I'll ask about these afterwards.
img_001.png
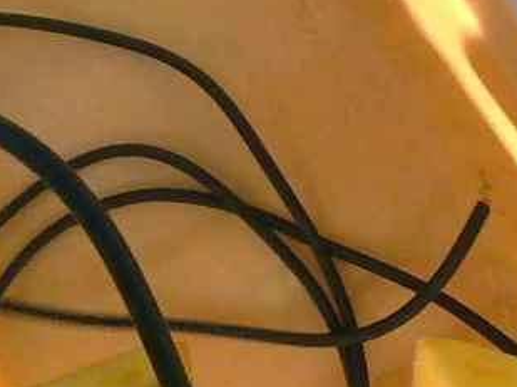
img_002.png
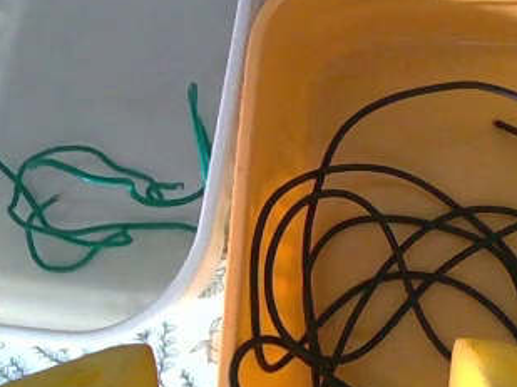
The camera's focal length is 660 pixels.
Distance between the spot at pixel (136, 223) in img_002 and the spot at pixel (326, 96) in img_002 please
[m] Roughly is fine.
0.11 metres.
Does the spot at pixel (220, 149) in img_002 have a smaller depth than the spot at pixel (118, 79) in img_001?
No.
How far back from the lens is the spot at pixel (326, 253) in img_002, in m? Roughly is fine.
0.29 metres.
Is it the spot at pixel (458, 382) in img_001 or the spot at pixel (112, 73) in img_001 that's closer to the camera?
The spot at pixel (458, 382) in img_001.
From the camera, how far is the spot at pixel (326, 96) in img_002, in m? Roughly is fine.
0.31 metres.
